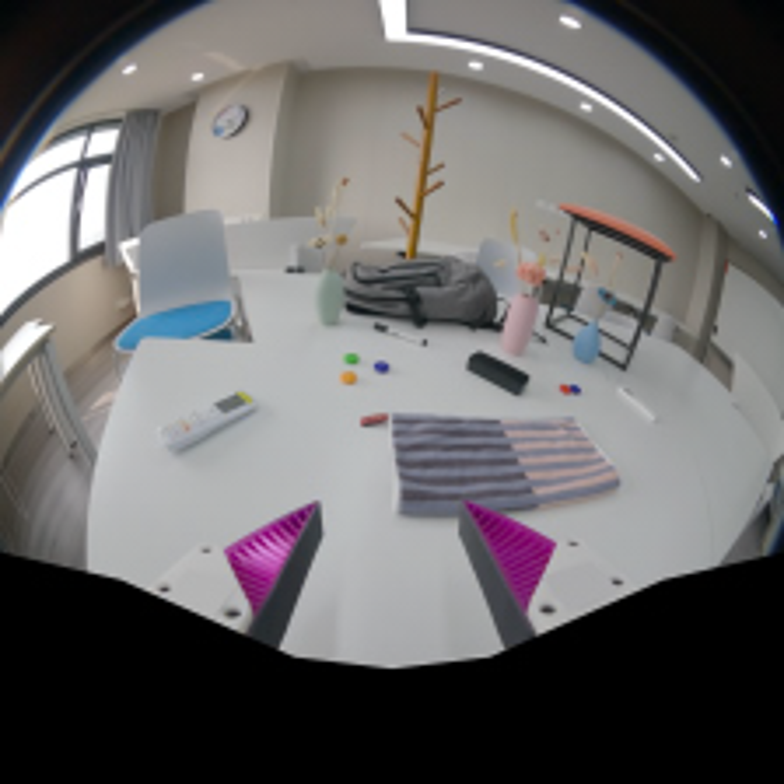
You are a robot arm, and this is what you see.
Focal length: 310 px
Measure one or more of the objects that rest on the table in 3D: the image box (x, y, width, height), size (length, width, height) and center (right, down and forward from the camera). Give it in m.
1. striped cloth: [392, 413, 228, 105]; [0.354, 0.172, 0.020]; [0.175, 0.097, 0.410] m

